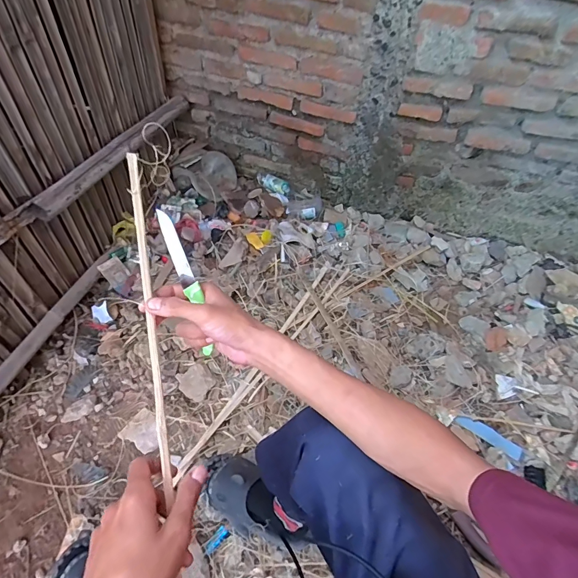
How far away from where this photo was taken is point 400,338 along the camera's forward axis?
1.267 metres

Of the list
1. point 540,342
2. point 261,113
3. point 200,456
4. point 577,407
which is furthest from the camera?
point 261,113

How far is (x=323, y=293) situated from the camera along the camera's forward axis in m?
1.305

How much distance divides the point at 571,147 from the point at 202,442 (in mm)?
1559

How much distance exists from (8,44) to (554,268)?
1931 millimetres

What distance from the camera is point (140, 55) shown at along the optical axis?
1271 millimetres

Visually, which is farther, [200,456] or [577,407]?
[577,407]

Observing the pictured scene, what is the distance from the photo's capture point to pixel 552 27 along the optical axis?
112.0cm

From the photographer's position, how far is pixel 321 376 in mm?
431

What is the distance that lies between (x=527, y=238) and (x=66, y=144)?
5.717 ft

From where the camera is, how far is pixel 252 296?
1271 millimetres

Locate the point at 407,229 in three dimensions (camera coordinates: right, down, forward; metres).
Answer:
(0.503, -0.250, 1.578)

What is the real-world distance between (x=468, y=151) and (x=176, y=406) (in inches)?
53.70

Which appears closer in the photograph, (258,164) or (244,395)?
(244,395)

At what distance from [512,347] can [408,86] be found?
38.01 inches

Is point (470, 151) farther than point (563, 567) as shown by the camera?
Yes

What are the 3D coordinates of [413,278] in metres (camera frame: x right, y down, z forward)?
(0.480, -0.039, 1.428)

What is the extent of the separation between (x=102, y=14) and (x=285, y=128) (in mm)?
680

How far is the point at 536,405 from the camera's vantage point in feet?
3.769

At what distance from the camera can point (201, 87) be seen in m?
1.516

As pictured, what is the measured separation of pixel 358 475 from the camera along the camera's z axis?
0.443 metres

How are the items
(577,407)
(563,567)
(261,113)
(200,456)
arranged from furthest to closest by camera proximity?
(261,113)
(577,407)
(200,456)
(563,567)

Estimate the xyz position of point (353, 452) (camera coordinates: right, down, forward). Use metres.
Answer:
(0.078, 0.198, 0.445)
